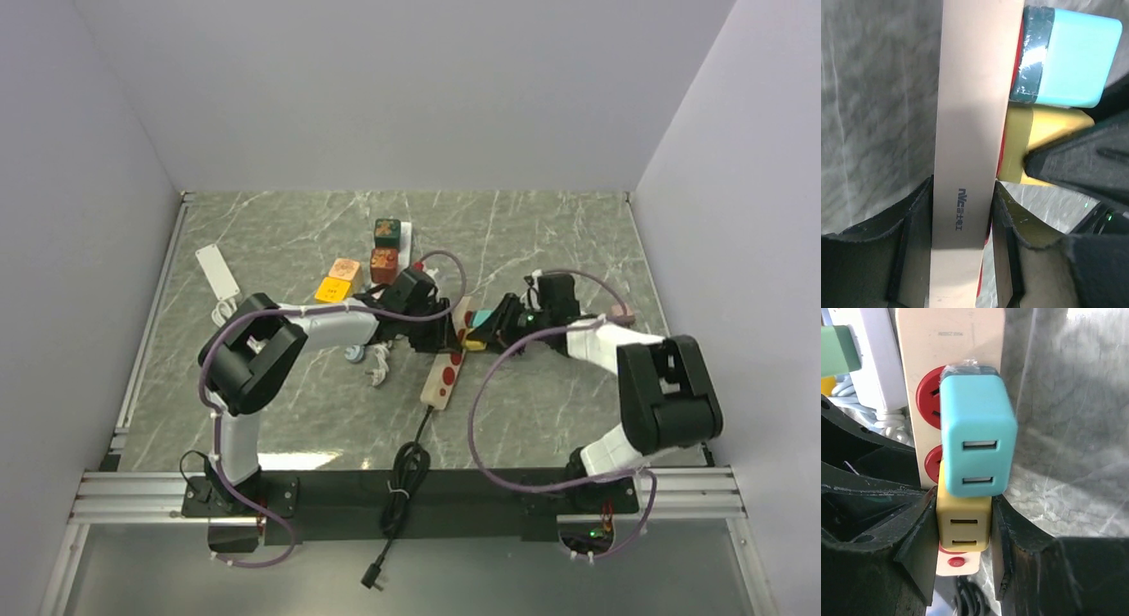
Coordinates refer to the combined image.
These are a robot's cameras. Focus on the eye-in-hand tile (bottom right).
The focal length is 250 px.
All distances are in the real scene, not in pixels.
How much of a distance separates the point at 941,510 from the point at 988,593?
245mm

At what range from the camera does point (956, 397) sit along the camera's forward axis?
0.296 ft

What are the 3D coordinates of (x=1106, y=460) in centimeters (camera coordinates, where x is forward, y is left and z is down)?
(12.2, -6.4, -0.1)

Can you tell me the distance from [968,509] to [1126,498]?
0.08 meters

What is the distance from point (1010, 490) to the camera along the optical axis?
7.57 inches

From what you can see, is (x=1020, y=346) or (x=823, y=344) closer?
(x=1020, y=346)

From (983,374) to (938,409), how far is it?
34 mm

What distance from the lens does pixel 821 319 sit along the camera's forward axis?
0.889 ft

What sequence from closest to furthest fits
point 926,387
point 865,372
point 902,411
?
point 926,387 → point 865,372 → point 902,411

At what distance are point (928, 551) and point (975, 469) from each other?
4.6cm

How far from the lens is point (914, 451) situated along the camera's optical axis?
0.19 m

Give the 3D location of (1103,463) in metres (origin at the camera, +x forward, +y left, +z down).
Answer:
(0.124, -0.063, 0.001)

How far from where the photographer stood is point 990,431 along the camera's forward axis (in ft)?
0.28

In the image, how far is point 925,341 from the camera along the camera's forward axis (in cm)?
10.4

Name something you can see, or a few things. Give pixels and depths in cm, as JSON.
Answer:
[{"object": "yellow plug", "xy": [963, 522], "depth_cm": 12.0}, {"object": "green plug", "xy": [825, 350], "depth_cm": 22.1}, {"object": "light blue plug", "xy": [976, 436], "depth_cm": 8.6}]

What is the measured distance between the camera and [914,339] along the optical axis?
103 mm

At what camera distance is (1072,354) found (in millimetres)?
114

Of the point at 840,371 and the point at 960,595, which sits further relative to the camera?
the point at 960,595
